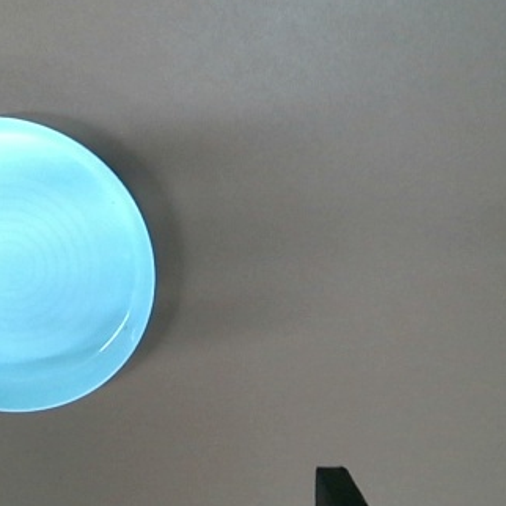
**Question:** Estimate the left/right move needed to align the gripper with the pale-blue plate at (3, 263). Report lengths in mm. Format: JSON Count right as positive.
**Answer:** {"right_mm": -97}

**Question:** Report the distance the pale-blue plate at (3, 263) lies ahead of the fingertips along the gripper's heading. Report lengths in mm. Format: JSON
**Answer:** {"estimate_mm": 228}

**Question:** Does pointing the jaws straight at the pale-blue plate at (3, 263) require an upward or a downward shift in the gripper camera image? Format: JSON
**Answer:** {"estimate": "up"}

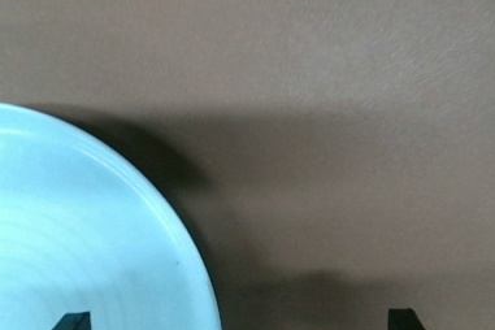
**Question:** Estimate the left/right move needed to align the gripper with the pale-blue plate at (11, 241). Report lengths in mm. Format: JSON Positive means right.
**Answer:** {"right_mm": -95}

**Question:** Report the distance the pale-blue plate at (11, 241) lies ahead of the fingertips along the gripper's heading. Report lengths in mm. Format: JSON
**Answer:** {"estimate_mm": 41}

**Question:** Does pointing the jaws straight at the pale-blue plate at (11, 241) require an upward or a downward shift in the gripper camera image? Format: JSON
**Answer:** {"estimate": "up"}

